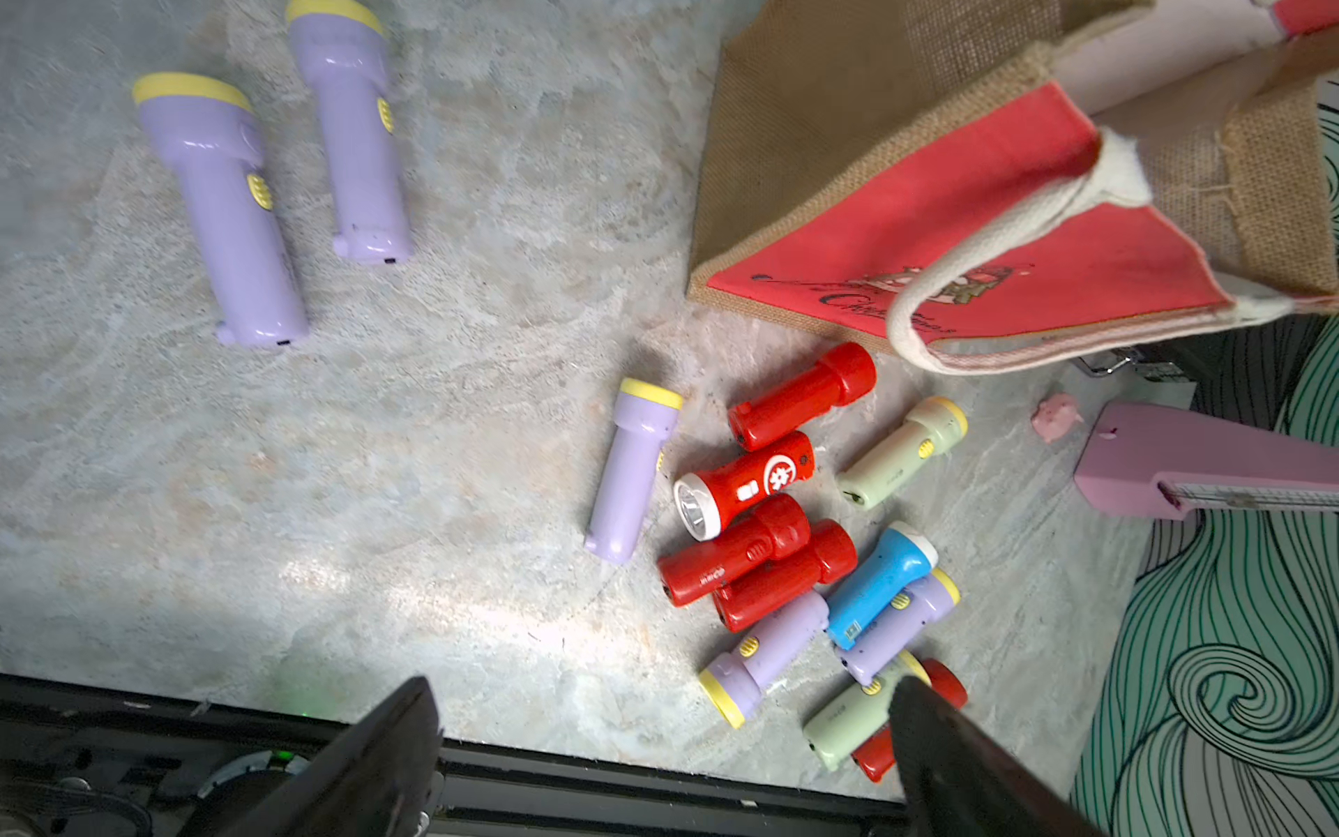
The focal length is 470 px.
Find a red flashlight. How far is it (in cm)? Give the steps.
Position in the image: (844, 376)
Endpoints: (736, 437), (871, 358)
Size in pixels = √((871 − 736)² + (437 − 358)²) = 156 px
True size ≈ 13.2 cm
Distance = focal length × true size ÷ size in pixels = 470 × 13.2 ÷ 156 = 39.8 cm
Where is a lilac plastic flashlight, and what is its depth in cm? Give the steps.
Position in the image: (741, 672)
Endpoints: (714, 704), (827, 608)
Size in pixels = √((827 − 714)² + (704 − 608)²) = 148 px
True size ≈ 11.8 cm
Distance = focal length × true size ÷ size in pixels = 470 × 11.8 ÷ 148 = 37.5 cm
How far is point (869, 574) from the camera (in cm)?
42.0
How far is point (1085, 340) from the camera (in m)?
0.27
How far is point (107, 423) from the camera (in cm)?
25.8
